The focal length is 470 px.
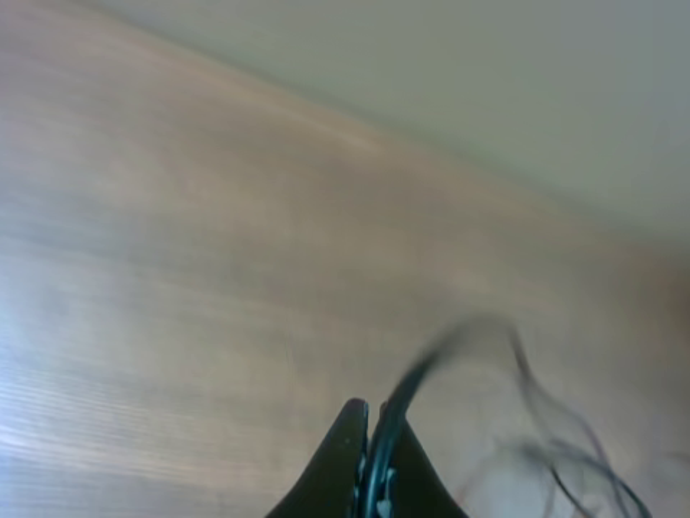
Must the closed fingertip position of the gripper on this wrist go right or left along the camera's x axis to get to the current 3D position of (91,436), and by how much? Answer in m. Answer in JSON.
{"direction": "left", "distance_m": 0.157}

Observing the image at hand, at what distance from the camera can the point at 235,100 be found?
46.6 cm

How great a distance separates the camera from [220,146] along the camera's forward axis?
432 mm

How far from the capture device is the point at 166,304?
34.3 centimetres

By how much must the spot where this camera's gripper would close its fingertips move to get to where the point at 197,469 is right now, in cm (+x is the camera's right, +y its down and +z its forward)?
(-9.8, 9.9, 20.4)

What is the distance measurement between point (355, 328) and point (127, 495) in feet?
0.63

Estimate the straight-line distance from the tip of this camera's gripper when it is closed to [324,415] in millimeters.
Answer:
263

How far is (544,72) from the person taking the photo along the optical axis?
46.2 cm

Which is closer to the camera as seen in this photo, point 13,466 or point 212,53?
point 13,466

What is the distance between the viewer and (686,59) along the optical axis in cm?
43.1

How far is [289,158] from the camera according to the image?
0.46 m

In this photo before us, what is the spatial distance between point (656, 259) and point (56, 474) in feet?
2.27

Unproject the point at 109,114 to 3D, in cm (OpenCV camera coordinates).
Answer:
(-19.7, -12.2, 40.6)

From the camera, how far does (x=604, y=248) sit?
0.58 meters

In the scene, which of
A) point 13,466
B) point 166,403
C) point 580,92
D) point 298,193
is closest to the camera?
point 13,466

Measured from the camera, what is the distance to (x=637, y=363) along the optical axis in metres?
0.49

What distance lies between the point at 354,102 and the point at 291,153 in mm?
116

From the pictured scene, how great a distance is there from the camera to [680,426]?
47.3 centimetres

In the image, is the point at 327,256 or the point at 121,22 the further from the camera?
the point at 121,22

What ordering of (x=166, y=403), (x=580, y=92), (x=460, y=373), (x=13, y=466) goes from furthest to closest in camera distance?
(x=580, y=92) → (x=460, y=373) → (x=166, y=403) → (x=13, y=466)

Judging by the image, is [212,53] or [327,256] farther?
[212,53]

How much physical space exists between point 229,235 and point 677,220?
60.4 centimetres

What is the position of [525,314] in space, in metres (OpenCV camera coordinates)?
(0.186, 0.057, 0.468)

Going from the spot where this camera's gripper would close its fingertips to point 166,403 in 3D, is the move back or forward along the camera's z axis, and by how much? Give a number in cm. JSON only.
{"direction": "forward", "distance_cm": 21.6}

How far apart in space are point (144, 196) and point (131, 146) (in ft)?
0.17

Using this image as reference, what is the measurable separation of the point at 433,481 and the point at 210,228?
0.35 metres

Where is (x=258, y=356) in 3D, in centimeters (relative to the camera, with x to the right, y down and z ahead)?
(-6.3, 7.1, 34.9)
